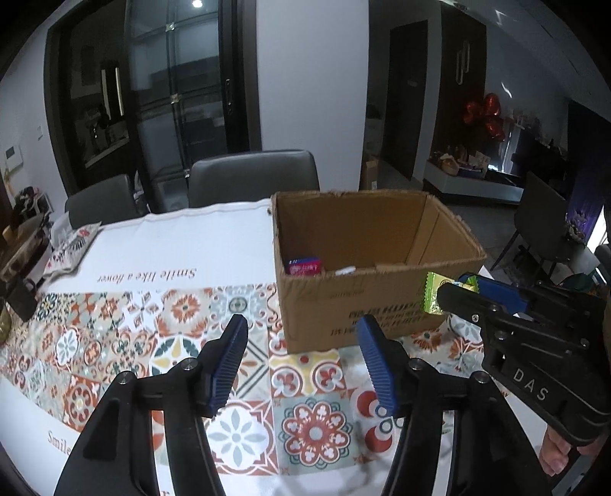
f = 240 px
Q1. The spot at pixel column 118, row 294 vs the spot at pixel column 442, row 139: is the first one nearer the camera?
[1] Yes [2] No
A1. 1

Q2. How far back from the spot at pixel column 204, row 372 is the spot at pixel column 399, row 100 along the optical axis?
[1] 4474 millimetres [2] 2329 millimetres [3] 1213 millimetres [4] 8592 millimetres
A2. 2

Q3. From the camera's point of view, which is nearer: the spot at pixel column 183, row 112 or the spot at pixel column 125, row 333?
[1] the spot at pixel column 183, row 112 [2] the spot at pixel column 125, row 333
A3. 2

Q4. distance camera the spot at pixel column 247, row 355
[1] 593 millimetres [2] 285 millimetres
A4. 2

